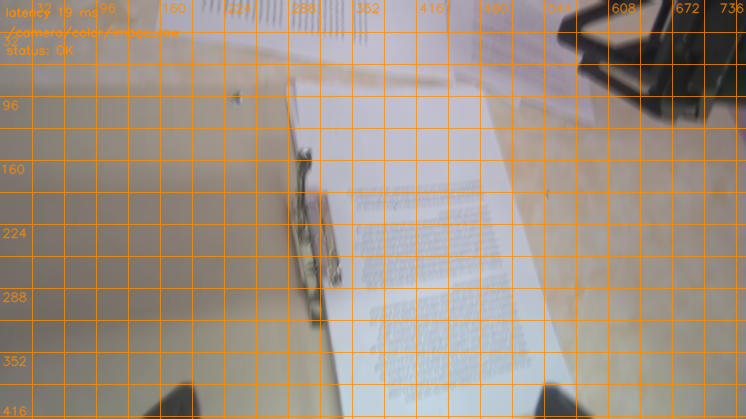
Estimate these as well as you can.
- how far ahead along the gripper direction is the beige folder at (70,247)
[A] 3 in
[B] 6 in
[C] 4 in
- [B]
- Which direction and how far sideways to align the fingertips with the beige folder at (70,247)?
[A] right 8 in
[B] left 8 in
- [B]
